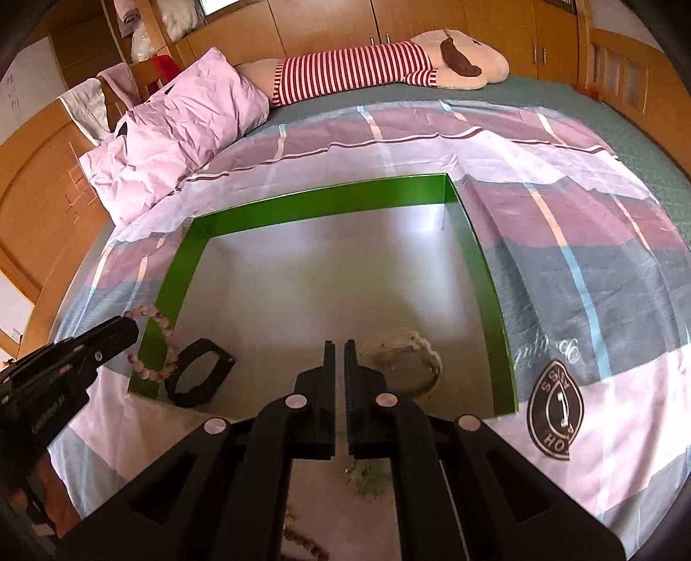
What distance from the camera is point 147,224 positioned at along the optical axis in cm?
46.5

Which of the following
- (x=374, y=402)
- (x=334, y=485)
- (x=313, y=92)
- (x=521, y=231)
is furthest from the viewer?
(x=313, y=92)

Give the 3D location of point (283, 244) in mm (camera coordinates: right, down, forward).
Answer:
(-65, -43, 297)

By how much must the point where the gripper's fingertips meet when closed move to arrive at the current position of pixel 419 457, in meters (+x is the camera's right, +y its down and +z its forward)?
(0.018, 0.006, -0.077)

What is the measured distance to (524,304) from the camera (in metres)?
0.189

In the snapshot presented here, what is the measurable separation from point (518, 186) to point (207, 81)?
77.0 centimetres

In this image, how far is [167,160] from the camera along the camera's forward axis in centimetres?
48.2

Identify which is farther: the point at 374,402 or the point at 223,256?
the point at 223,256

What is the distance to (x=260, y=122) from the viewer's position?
0.635 metres

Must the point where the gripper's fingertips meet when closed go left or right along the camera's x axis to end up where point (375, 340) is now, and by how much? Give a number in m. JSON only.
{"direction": "right", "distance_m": 0.022}

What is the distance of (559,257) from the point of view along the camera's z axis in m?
0.216

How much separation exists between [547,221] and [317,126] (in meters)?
0.495

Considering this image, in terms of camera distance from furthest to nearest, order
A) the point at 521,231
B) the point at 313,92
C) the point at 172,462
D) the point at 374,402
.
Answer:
the point at 313,92 → the point at 521,231 → the point at 374,402 → the point at 172,462

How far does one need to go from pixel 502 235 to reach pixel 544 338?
0.390 feet

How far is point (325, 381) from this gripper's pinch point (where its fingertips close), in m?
0.038

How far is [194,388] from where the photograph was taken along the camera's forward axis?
21.2 centimetres

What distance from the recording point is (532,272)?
21.6 centimetres

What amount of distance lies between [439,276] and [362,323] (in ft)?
0.279

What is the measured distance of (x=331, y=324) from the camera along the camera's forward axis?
0.772 feet

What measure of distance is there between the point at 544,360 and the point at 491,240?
0.458 feet

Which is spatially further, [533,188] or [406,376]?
[533,188]

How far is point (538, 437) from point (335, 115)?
2.210ft

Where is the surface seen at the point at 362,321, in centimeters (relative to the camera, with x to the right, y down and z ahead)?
(1.8, 3.5, 23.1)

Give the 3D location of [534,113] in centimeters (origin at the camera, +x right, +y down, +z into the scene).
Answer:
(43.6, -38.1, 38.8)

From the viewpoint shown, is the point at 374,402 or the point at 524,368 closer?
the point at 374,402

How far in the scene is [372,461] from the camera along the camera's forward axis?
155 mm

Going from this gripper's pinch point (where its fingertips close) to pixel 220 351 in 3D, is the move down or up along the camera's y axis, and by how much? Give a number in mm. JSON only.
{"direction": "down", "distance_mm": 24}
